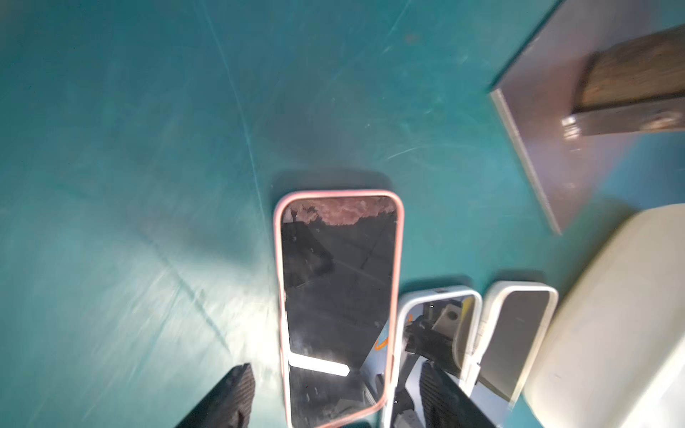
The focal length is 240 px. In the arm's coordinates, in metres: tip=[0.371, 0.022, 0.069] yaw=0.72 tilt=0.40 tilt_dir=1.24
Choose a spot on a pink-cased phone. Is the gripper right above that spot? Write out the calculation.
Pink-cased phone: pixel (337, 296)
Going straight down, the gripper lands at: (307, 296)
Error right in the picture ≈ 0.019 m
Error up in the picture ≈ -0.004 m
Picture right, in the arm's axes = (cos(yaw), sin(yaw)) = (cos(0.72), sin(0.72)) = (0.752, 0.659)
Picture up, in the arm's axes = (-sin(yaw), cos(yaw)) = (-0.659, 0.752)
Move = error right × picture right + error up × picture up = 0.019 × (0.752, 0.659) + (-0.004) × (-0.659, 0.752) = (0.017, 0.010) m
New position = tip + move = (0.371, 0.022) + (0.017, 0.010) = (0.388, 0.032) m
Length of the move = √(0.017² + 0.010²) = 0.01972 m
Lined up (within 0.02 m)? 0.01972 < 0.02, so yes
